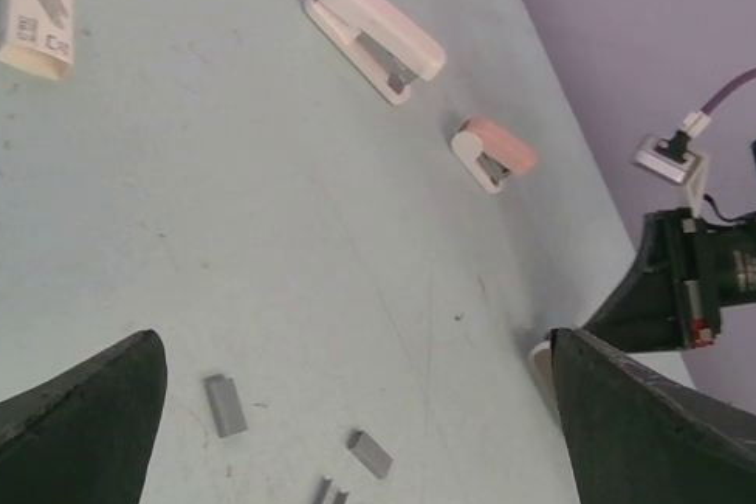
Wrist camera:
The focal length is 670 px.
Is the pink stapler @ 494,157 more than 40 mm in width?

yes

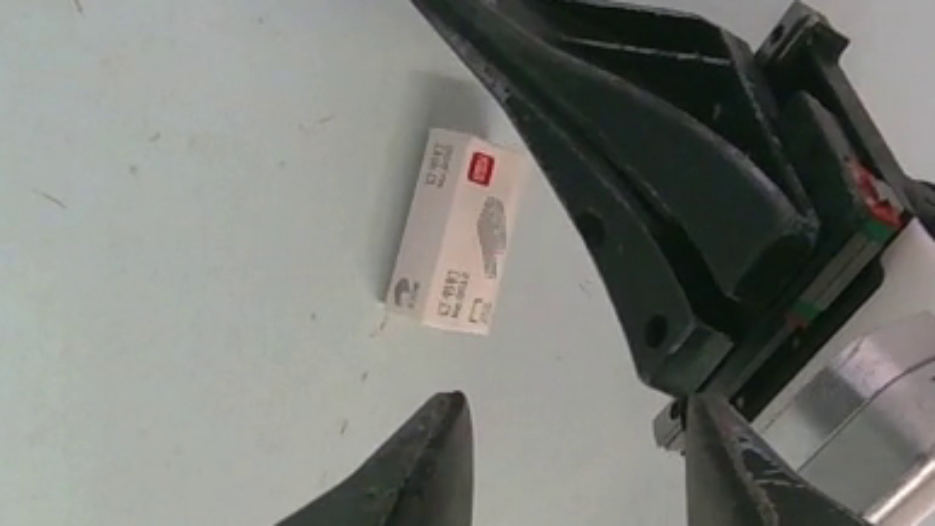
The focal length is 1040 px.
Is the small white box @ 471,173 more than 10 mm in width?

yes

